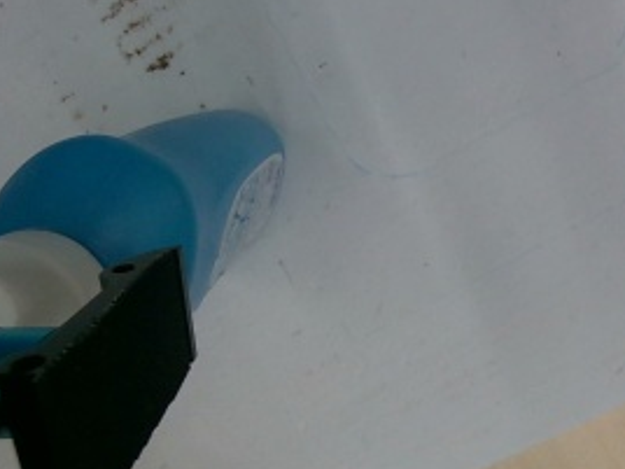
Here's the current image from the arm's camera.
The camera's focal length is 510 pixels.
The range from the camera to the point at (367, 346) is 310 mm.
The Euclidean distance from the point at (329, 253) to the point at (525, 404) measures 160 mm.
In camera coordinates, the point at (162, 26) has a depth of 274 mm.
